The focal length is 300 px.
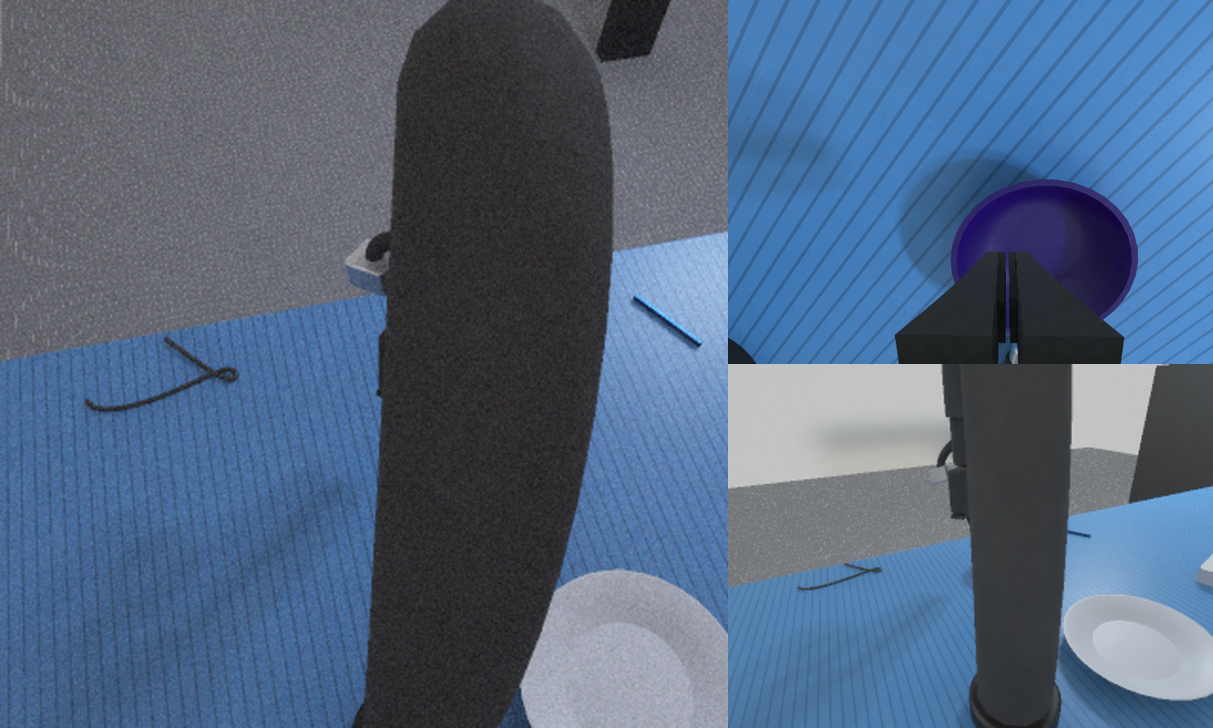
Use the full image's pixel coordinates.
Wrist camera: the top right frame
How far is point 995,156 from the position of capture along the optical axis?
0.158 metres

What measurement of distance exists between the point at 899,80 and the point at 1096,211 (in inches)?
4.63

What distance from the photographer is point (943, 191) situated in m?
0.169

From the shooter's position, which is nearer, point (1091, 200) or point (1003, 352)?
point (1091, 200)

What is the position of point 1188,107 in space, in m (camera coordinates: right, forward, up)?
(0.106, 0.138, 0.036)

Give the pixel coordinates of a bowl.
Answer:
(1055, 239)

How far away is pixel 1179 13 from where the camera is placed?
0.126 meters

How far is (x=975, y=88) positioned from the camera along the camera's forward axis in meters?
0.148

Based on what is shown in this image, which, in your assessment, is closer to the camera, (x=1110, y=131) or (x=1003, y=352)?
(x=1110, y=131)

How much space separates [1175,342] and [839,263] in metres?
0.221

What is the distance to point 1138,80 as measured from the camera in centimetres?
13.7

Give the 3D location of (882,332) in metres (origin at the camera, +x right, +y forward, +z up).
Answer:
(-0.059, 0.209, -0.102)

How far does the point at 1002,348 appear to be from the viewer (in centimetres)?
20.2

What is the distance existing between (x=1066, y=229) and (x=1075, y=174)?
32 mm

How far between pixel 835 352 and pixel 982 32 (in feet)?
0.755

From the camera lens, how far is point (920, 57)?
14.7 centimetres

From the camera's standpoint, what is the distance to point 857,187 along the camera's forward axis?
0.573 ft
